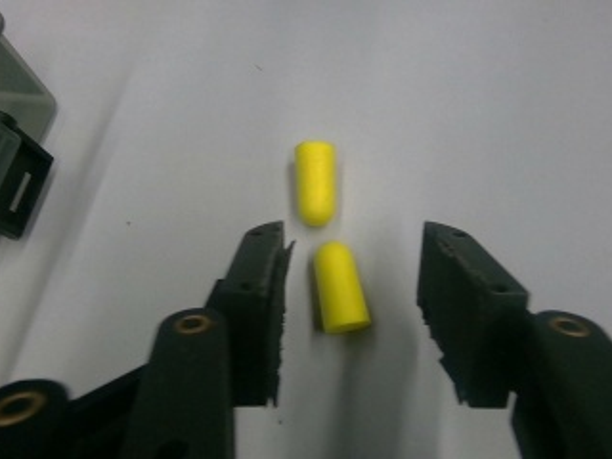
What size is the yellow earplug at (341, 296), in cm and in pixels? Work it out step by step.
Physical size ≈ 2.5 cm
Endpoints: (330, 241), (348, 329)
Apparent size = √((348 - 330)² + (329 - 241)²) = 90 px
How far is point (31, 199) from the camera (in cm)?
12.0
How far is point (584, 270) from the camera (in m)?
0.125
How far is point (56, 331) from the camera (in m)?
0.115
